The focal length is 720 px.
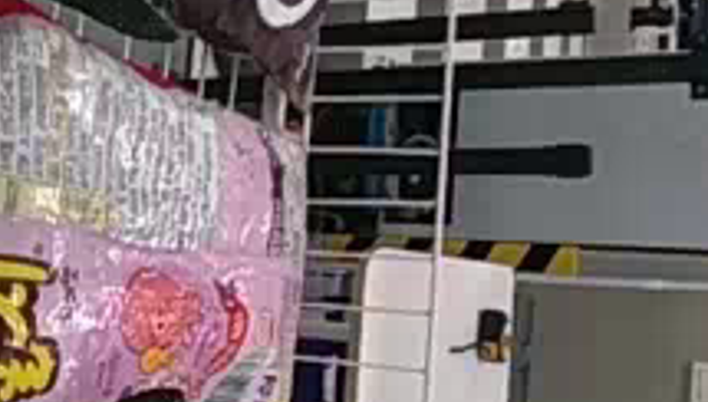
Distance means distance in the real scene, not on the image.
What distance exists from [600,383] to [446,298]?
3.421ft

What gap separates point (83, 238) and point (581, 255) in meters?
1.84

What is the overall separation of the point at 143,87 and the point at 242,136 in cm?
5.2

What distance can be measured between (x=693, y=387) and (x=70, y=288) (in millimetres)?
1815

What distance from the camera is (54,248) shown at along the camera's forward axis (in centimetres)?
20.2

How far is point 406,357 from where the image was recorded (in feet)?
2.92

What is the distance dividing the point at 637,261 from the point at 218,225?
1.78 metres

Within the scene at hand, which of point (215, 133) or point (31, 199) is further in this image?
point (215, 133)

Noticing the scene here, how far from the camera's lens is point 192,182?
0.823 ft

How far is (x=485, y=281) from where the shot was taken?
1.08 meters

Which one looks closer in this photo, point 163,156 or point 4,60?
point 4,60

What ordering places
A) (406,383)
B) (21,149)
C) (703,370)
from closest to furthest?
(21,149) → (406,383) → (703,370)

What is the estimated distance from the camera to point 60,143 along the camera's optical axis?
0.678ft

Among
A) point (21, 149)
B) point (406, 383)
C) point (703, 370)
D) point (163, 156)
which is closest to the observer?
point (21, 149)

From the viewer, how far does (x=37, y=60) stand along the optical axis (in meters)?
0.21

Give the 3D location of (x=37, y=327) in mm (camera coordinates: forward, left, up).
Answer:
(195, 79, -33)

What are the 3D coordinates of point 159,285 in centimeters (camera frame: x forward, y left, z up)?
(23.4, 5.9, -2.6)

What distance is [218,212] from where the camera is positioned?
26.2cm

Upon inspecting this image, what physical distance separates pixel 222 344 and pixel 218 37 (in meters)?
0.13

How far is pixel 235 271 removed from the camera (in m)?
0.27

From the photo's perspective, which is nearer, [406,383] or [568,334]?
[406,383]

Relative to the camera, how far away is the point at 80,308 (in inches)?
8.17

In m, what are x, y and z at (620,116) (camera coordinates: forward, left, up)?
(1.912, -0.744, 0.235)
